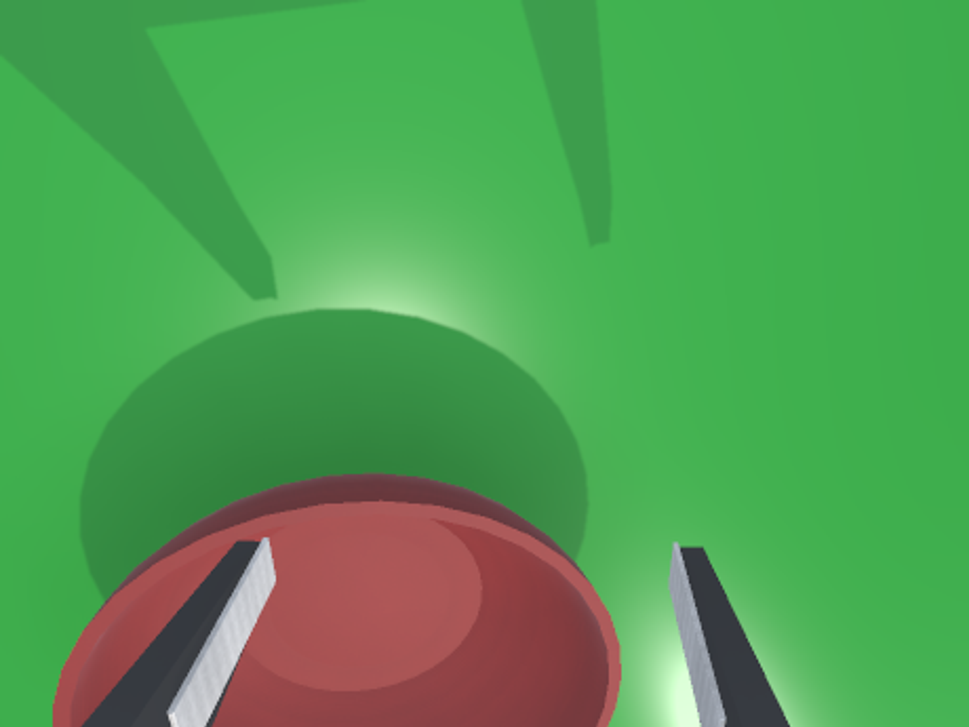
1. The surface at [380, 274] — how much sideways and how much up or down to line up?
2 cm to the left and 3 cm up, roughly.
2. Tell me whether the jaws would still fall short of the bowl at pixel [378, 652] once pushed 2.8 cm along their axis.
yes
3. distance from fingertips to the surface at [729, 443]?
The fingertips are 10 cm from the surface at [729, 443].
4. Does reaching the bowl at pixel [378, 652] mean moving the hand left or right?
Left.
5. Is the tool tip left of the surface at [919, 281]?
yes
